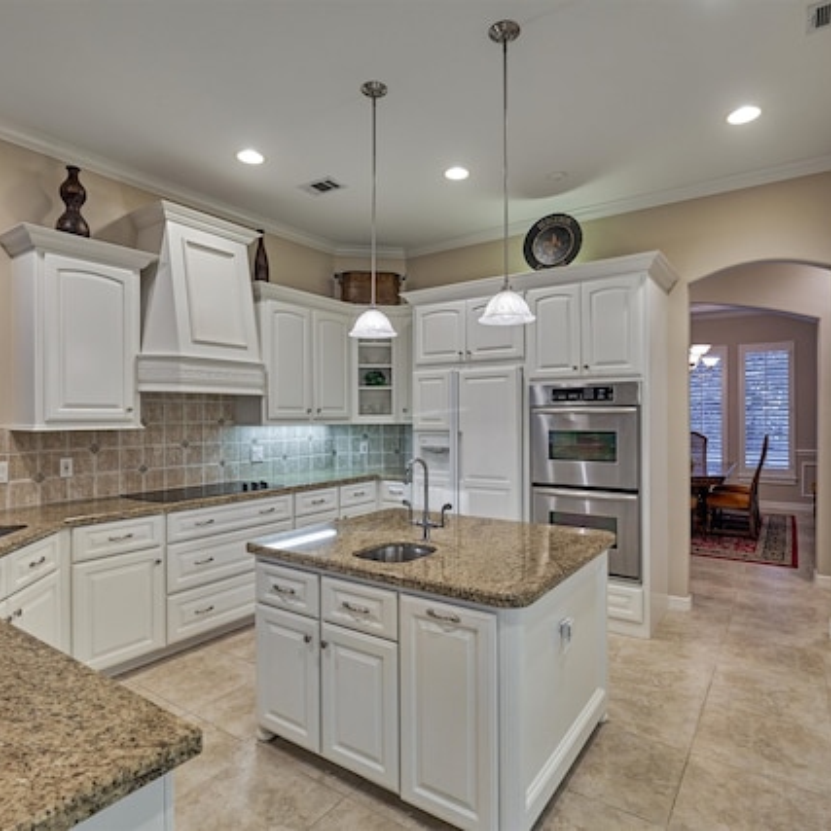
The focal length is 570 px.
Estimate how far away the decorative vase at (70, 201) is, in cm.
315.8
